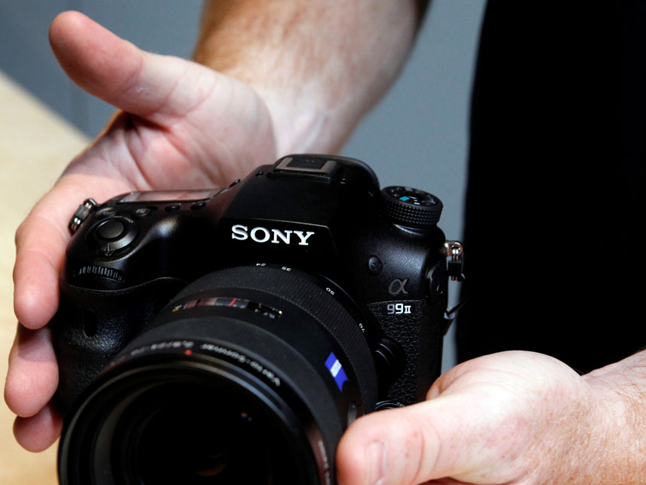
Report the depth value at the mode dial near 411,207. Roughly is fine. Answer in a sentence.
The z-distance from the camera to the mode dial near 411,207 is 20 inches.
Please tell me the depth of the surface at 478,387 as seen from the camera. Roughly is fine. Answer in a sentence.
The picture puts the surface at 478,387 at a depth of 18 inches.
What's the depth of the surface at 589,112 in this frame? Roughly is fine. Answer in a sentence.
The picture puts the surface at 589,112 at a depth of 24 inches.
Give the depth of the camera grip near 100,330 relative to the camera. Roughly is fine. Answer in a sentence.
The camera grip near 100,330 lies at roughly 20 inches from the camera.
When you look at this picture and think about how far things are from the camera, which would you say is nearer, the camera lens near 216,438 or the surface at 630,232? Answer in a sentence.
Of the camera lens near 216,438 and the surface at 630,232, the shallower in depth is the camera lens near 216,438.
